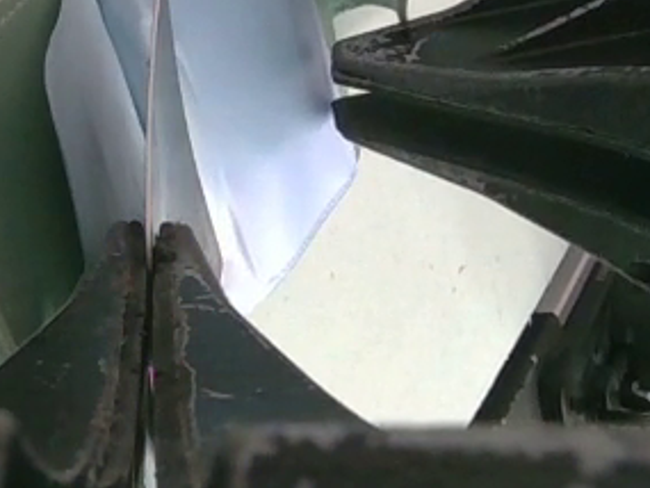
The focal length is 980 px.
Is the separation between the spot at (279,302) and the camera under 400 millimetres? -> yes
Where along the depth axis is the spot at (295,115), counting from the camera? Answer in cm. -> 23 centimetres
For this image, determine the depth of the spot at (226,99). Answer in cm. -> 20 centimetres
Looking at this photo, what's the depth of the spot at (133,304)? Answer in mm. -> 108 millimetres
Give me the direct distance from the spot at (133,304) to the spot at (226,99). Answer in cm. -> 10 centimetres
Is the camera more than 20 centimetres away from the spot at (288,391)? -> no
